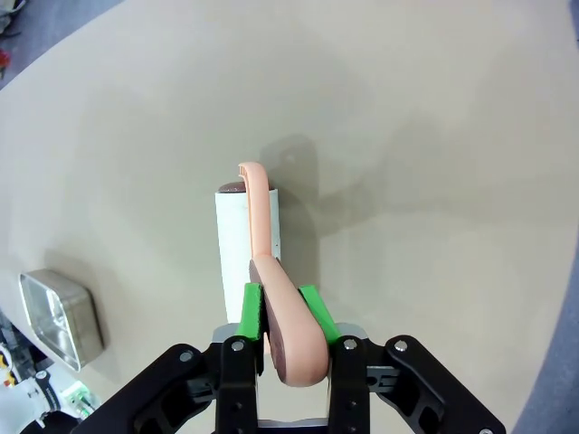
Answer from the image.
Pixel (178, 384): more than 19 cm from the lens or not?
No

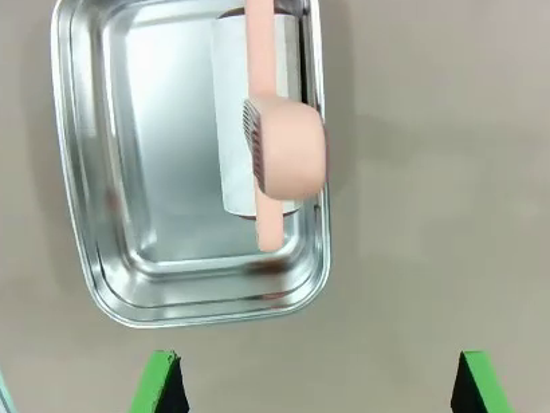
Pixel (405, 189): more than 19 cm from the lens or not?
Yes

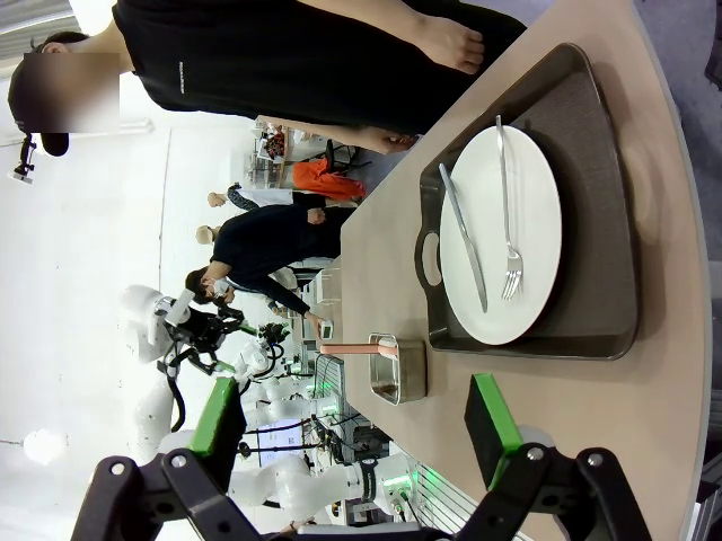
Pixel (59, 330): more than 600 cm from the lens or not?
No

